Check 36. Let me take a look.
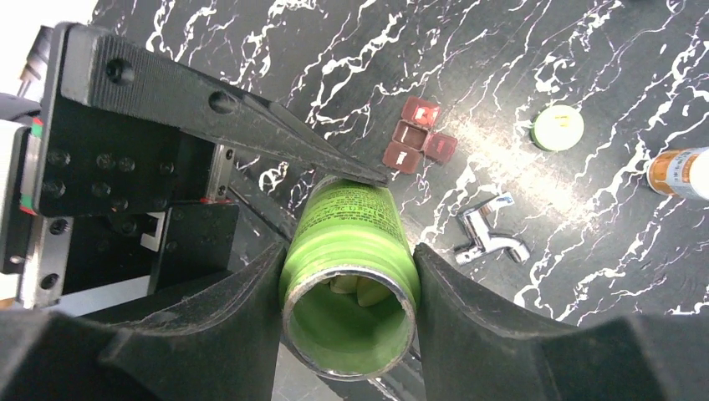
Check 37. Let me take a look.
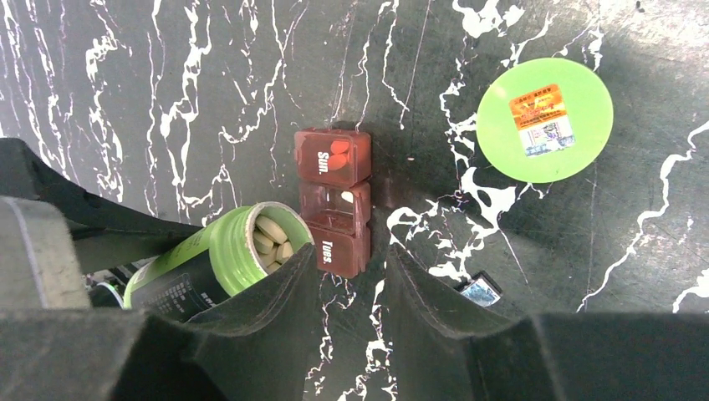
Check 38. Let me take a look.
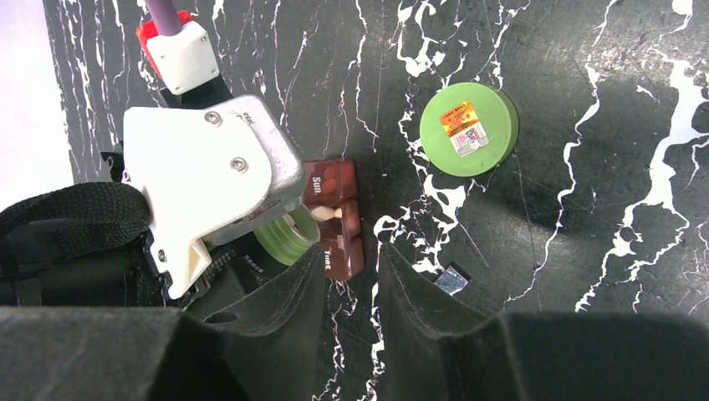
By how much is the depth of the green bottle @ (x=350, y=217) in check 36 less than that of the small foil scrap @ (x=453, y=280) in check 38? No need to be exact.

10 cm

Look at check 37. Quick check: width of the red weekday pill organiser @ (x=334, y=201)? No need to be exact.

4 cm

